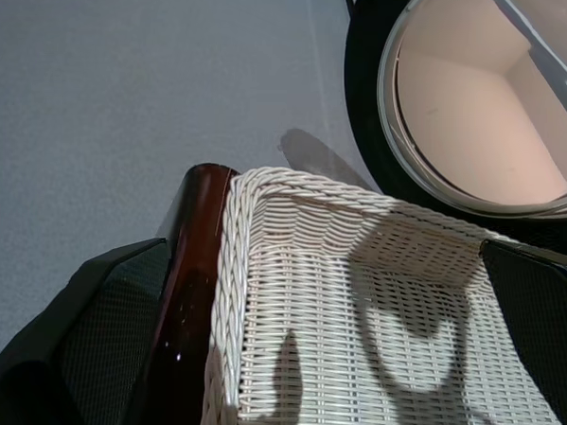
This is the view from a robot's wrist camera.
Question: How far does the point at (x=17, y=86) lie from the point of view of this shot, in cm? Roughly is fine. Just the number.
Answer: 65

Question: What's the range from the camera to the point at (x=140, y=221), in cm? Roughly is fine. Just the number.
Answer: 60

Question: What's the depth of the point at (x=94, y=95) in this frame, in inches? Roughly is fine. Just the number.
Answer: 27

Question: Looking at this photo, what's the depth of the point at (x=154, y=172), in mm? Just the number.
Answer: 644

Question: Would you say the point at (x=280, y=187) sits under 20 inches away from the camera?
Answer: yes

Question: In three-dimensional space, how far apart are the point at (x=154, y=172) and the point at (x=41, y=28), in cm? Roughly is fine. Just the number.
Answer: 41

